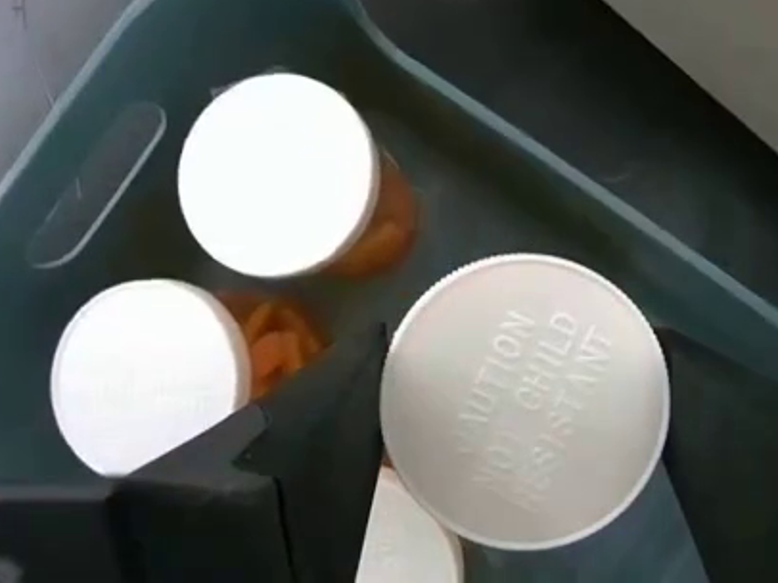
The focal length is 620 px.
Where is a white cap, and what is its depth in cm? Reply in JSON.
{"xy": [148, 380], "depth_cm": 13.5}
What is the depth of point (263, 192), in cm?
13.5
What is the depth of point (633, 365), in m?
0.10
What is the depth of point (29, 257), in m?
0.14
